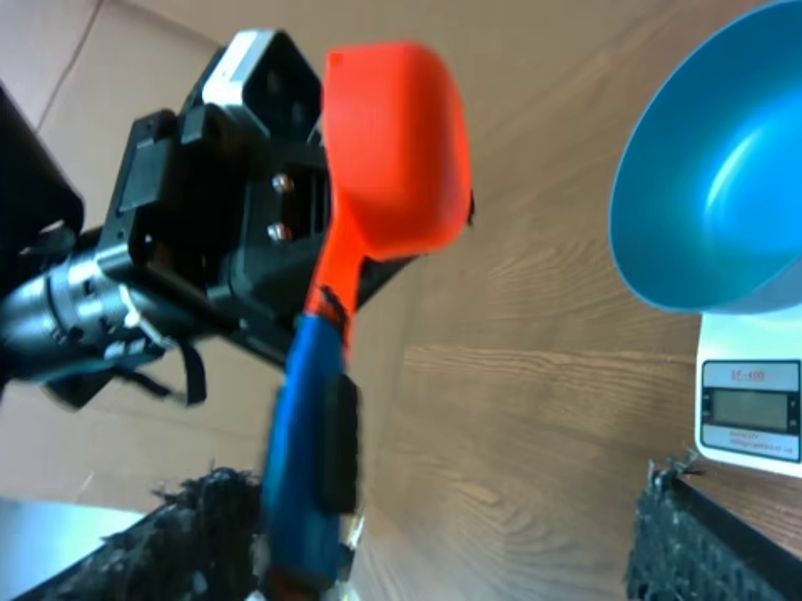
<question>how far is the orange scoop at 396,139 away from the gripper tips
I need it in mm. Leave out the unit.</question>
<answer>82</answer>
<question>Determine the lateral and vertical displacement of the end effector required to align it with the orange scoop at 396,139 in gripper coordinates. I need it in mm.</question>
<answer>14 to the left and 52 up</answer>
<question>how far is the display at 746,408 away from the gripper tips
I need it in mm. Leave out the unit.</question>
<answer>289</answer>
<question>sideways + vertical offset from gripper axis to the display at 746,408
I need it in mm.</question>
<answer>174 to the right and 123 down</answer>
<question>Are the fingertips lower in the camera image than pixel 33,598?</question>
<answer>no</answer>
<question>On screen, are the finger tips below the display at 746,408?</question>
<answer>yes</answer>
